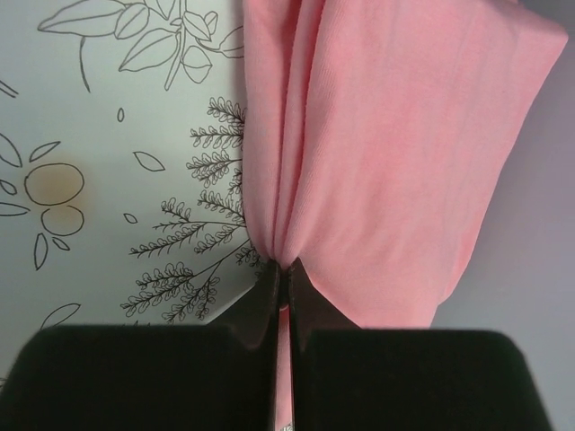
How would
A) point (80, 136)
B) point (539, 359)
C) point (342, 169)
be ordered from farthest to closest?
point (539, 359) > point (342, 169) > point (80, 136)

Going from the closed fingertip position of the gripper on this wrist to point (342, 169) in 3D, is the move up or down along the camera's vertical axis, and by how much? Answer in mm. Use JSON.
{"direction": "up", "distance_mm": 39}

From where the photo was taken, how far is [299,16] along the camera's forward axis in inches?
4.24

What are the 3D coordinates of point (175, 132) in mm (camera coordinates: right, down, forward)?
(-33, -26, 103)

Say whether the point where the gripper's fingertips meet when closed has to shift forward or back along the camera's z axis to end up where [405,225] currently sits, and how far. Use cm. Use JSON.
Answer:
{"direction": "forward", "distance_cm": 4.1}

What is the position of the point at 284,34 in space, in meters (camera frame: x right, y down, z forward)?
(-0.001, -0.057, 0.109)

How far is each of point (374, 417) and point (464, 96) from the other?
7.80 inches

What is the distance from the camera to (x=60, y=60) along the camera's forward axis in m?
0.080

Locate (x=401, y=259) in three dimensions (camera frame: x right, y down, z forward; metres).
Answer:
(0.063, 0.023, 0.197)

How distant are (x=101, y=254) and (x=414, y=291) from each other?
18.0 cm

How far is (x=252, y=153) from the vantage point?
120 mm

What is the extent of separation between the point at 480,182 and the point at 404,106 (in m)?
0.118

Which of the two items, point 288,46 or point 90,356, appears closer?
point 90,356

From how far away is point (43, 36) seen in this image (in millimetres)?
76

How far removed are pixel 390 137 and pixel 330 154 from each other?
4.7cm

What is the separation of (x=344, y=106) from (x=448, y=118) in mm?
90

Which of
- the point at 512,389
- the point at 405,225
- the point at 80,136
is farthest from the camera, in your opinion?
the point at 405,225

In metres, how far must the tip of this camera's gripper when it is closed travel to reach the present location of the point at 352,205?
0.040

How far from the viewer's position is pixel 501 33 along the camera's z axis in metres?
0.185

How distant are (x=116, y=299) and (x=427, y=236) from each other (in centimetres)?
17.1

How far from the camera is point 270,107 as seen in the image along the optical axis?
0.375ft

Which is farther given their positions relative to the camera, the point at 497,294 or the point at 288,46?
the point at 497,294

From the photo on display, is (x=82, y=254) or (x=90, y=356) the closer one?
(x=90, y=356)

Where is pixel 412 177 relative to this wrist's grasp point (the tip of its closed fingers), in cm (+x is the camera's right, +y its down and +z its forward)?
(6.6, -4.1, 3.2)

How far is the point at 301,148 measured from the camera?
12.3cm

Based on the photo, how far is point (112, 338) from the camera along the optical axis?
0.109ft

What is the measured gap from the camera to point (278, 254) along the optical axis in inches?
5.39
